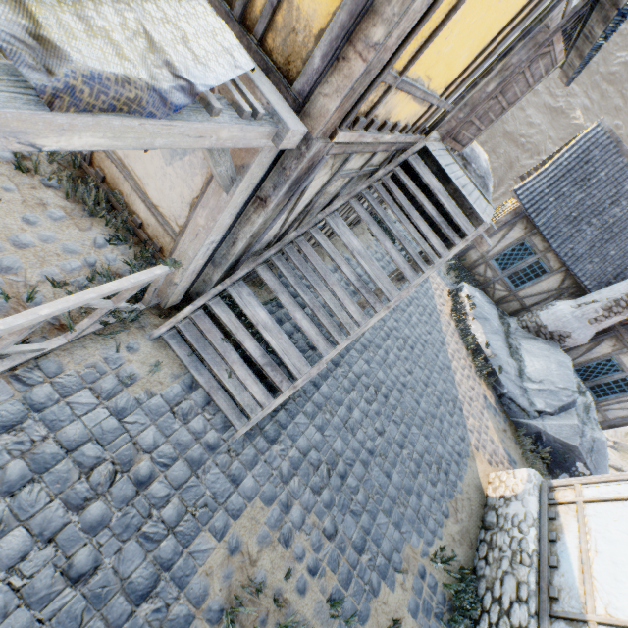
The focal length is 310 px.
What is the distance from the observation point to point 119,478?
10.5 ft

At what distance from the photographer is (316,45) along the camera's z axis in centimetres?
240

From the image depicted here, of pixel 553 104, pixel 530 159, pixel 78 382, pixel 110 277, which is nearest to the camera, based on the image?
pixel 78 382

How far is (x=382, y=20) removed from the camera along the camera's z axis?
7.09 feet

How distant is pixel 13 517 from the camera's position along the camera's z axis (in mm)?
2648

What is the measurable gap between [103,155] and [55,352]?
9.00 ft

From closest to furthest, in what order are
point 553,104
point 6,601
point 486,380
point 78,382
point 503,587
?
point 6,601
point 78,382
point 503,587
point 486,380
point 553,104

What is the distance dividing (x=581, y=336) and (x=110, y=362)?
13.6 metres

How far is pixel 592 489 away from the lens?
18.9 ft

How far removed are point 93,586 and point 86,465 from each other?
100 cm

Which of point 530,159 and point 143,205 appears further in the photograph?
point 530,159

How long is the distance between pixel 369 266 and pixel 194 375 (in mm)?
2915

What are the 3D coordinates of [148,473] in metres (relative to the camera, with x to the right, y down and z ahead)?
(-1.77, 1.71, 3.36)

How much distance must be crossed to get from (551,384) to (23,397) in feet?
40.7

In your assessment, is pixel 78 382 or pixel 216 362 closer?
pixel 78 382

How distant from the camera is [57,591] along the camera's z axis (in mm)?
2607

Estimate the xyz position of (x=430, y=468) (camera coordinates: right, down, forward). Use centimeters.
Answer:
(228, 303, 616)

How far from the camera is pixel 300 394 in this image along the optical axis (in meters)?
5.08

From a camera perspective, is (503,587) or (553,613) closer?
(553,613)

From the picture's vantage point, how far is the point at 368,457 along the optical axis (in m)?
5.33

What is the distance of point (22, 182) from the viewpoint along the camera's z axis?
3.99m

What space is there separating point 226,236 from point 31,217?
7.95 feet

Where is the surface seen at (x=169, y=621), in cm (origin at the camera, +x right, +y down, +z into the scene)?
(-135, 287, 293)
